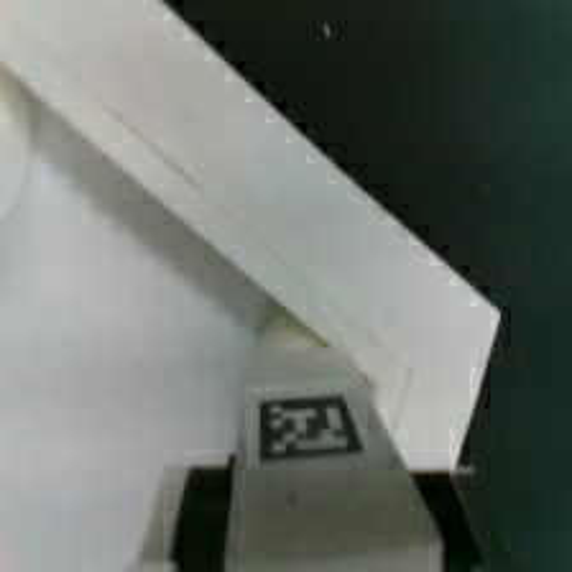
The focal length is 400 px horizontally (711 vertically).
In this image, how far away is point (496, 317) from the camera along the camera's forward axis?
0.12 metres

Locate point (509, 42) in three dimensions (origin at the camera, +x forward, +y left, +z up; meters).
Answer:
(0.137, -0.074, 0.046)

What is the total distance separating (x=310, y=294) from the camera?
114 mm

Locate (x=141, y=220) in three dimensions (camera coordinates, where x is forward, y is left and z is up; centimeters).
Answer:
(13.5, 5.0, 1.1)

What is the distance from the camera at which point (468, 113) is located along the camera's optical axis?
0.14 m

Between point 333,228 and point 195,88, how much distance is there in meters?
0.04

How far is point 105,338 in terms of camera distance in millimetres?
138

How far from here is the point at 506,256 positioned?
0.14 metres

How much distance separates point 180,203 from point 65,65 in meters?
0.04

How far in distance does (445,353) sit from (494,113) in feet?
0.18

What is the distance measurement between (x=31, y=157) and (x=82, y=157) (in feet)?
0.05

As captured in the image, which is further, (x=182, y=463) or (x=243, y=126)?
(x=182, y=463)

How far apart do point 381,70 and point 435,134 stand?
0.074ft

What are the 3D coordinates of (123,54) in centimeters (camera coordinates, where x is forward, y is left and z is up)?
(10.5, 4.3, 3.3)

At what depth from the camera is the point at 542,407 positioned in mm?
151

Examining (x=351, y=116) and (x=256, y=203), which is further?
(x=351, y=116)

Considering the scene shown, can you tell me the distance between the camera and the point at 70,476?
14.3 cm

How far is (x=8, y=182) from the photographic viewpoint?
12.3cm

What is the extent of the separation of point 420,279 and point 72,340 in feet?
0.37

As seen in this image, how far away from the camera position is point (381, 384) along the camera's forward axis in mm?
117

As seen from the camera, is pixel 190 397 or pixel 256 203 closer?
pixel 256 203
